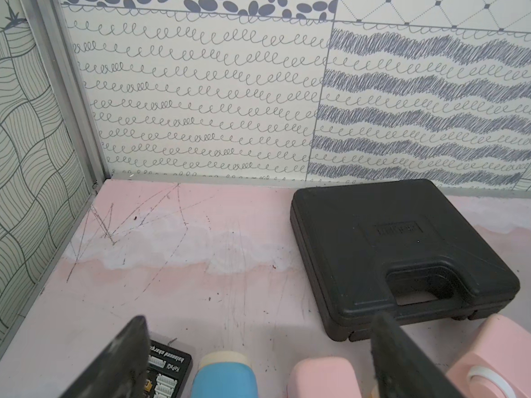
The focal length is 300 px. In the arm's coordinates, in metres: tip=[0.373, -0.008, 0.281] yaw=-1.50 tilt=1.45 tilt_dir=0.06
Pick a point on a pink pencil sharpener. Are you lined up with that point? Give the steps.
Pink pencil sharpener: at (501, 373)
Where the gripper would land if it went straight down: below the picture
Gap right in the picture ≈ 0.217 m
Gap up in the picture ≈ 0.070 m
Picture right, in the arm's axes = (cos(yaw), sin(yaw)) = (cos(-1.50), sin(-1.50)) = (0.071, -0.997)
Picture up, in the arm's axes = (-sin(yaw), cos(yaw)) = (0.997, 0.071)
Move = gap right × picture right + gap up × picture up = 0.217 × (0.071, -0.997) + 0.070 × (0.997, 0.071) = (0.085, -0.211) m
Goal = tip + move = (0.373, -0.008) + (0.085, -0.211) = (0.458, -0.219) m
Distance to move = √(0.085² + (-0.211)²) = 0.227 m
Lined up (within 0.02 m)? 0.227 ≥ 0.02, so no
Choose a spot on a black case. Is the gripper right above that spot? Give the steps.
Black case: at (384, 237)
Where the gripper would land if it went straight down: below the picture
Gap right in the picture ≈ 0.167 m
Gap up in the picture ≈ 0.219 m
Picture right, in the arm's axes = (cos(yaw), sin(yaw)) = (cos(-1.50), sin(-1.50)) = (0.071, -0.997)
Picture up, in the arm's axes = (-sin(yaw), cos(yaw)) = (0.997, 0.071)
Move = gap right × picture right + gap up × picture up = 0.167 × (0.071, -0.997) + 0.219 × (0.997, 0.071) = (0.230, -0.151) m
Goal = tip + move = (0.373, -0.008) + (0.230, -0.151) = (0.603, -0.159) m
Distance to move = √(0.230² + (-0.151)²) = 0.275 m
Lined up (within 0.02 m)? 0.275 ≥ 0.02, so no
